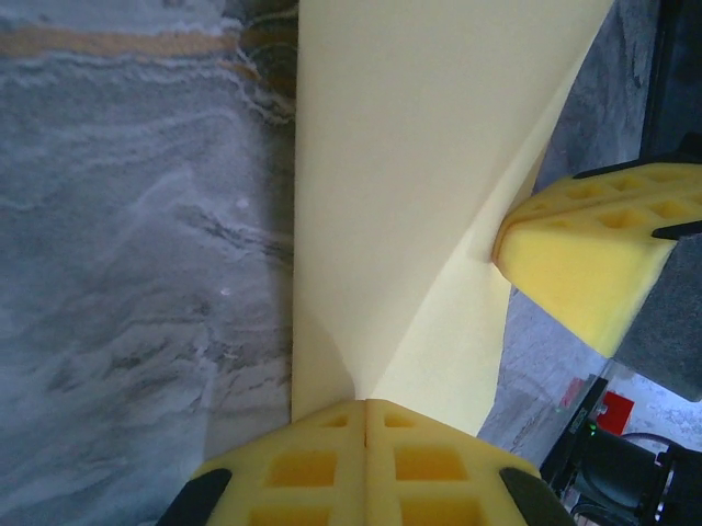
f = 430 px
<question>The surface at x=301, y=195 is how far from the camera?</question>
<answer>around 6.4 cm</answer>
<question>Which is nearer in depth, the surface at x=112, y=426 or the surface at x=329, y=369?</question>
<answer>the surface at x=112, y=426</answer>
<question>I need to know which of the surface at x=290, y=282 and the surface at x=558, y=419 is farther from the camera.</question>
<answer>the surface at x=558, y=419</answer>
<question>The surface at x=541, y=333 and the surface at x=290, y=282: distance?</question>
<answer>around 17.2 cm</answer>
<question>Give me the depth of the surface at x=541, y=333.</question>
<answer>around 20.5 cm</answer>
